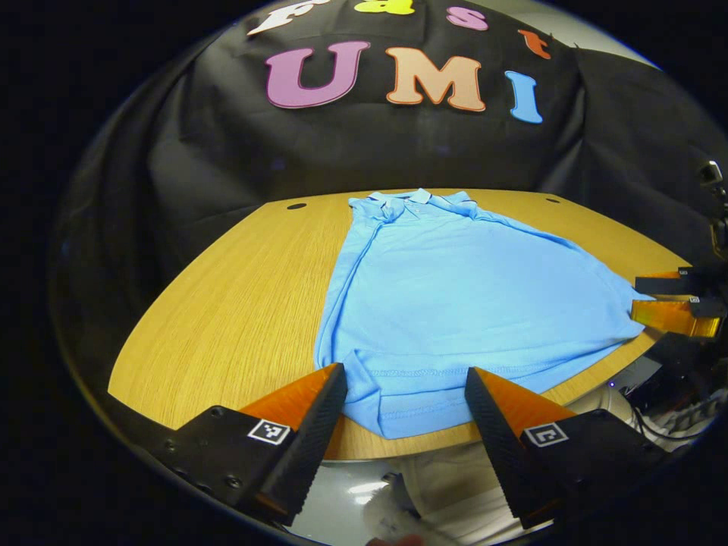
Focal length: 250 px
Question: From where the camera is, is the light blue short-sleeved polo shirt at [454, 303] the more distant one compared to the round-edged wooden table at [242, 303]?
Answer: No

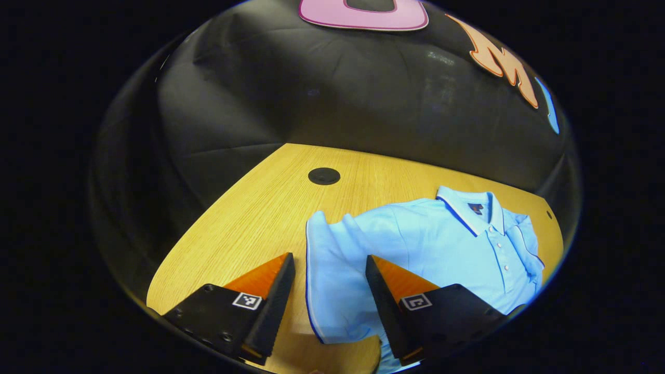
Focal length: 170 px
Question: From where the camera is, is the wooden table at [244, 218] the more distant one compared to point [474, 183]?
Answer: No

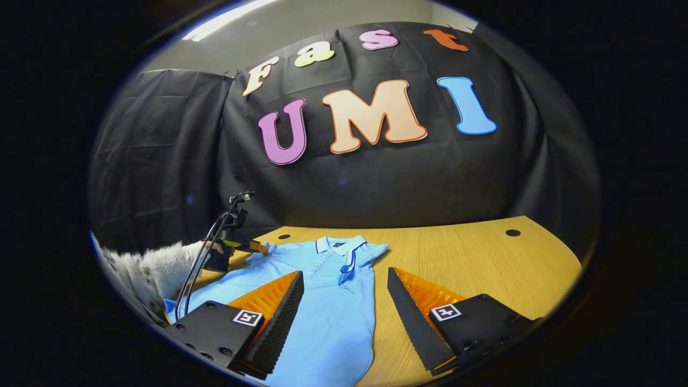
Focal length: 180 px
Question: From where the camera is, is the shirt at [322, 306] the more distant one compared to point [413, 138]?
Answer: No

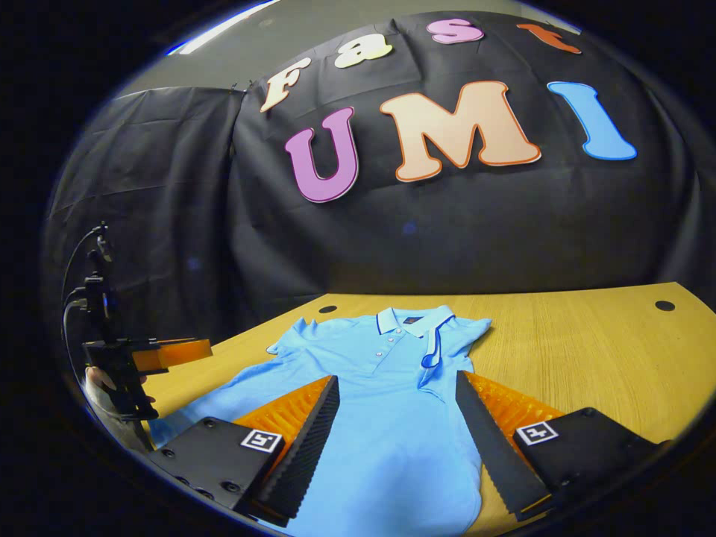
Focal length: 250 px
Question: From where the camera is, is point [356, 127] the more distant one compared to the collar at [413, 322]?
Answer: Yes

